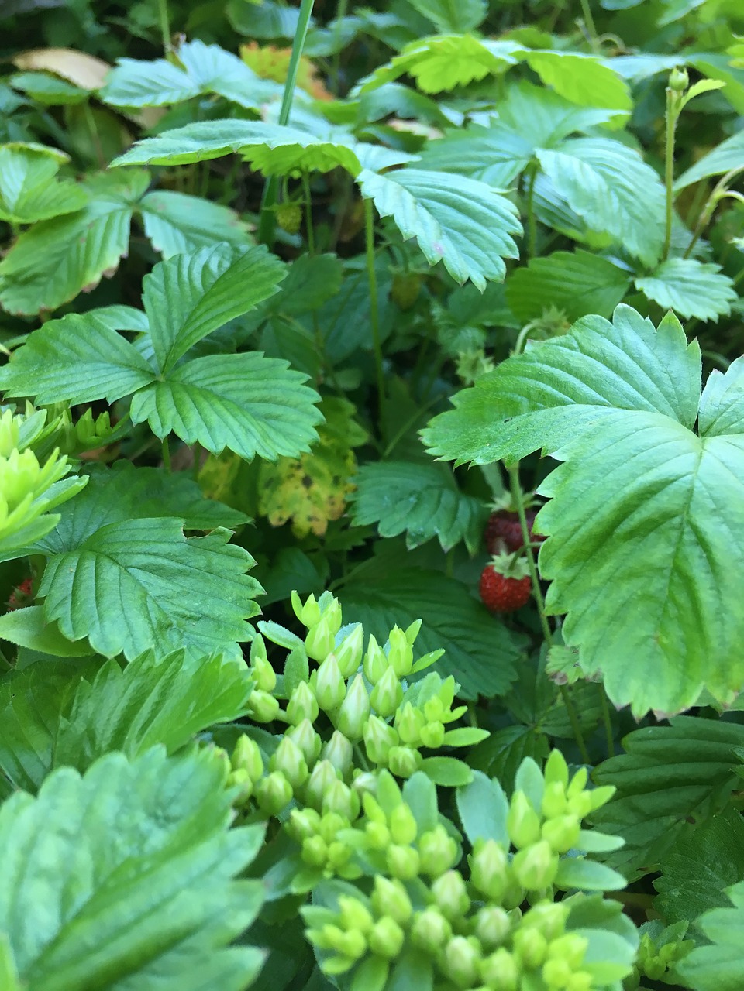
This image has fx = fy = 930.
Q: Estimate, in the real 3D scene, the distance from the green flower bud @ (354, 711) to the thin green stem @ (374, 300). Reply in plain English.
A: I get 5.3 inches.
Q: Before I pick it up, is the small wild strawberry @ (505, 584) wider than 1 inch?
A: nope
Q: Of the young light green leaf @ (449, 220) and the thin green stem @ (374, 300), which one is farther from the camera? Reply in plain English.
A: The thin green stem sits farther back.
